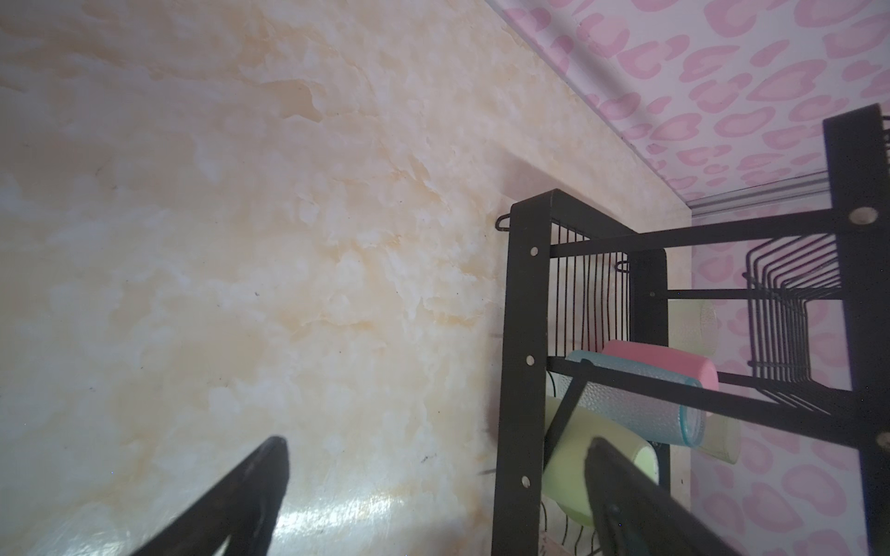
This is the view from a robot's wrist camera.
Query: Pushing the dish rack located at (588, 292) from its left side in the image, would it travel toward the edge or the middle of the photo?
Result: The edge
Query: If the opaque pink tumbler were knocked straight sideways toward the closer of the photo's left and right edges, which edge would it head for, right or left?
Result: Right
